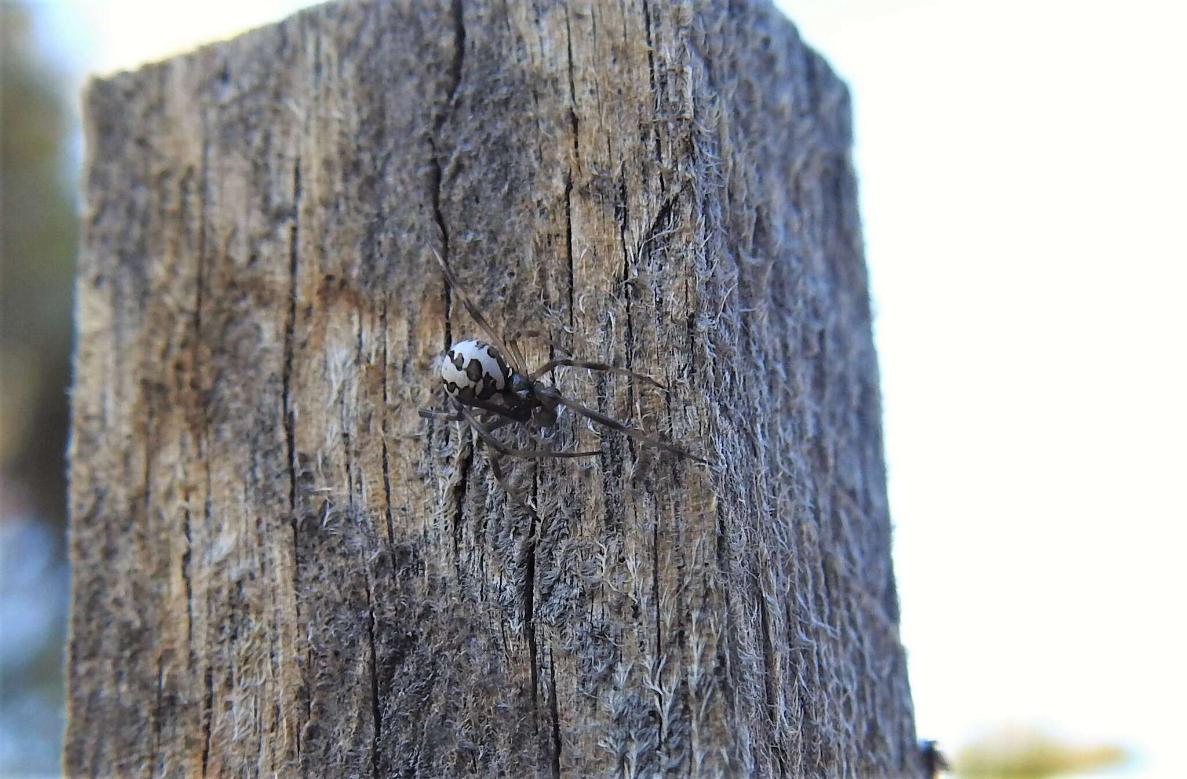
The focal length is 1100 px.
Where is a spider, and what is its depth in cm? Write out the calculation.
Position in the image: (517, 395)
Opposite edges: (444, 359), (707, 463)
Size in the image = √((707 − 444)² + (463 − 359)²) = 283 px
Real size ≈ 1.9 cm
Distance = focal length × real size / size in the image = 1100 × 1.9 / 283 = 7.4 cm
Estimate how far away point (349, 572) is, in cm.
7.4
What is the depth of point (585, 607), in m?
0.067
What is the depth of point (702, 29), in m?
0.072
